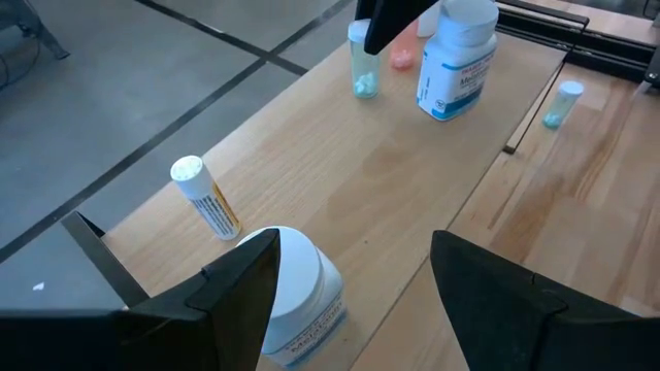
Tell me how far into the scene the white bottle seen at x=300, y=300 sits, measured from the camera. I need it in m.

It's 0.124 metres away.

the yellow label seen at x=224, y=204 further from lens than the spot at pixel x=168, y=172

No

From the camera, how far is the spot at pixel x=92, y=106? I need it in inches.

About 77.0 inches.

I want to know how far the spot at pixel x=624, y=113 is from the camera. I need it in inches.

It's 18.3 inches away.

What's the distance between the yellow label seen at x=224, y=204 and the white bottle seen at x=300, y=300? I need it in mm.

Roughly 108 millimetres in a straight line.

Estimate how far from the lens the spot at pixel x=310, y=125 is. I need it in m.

About 0.294 metres from the camera.

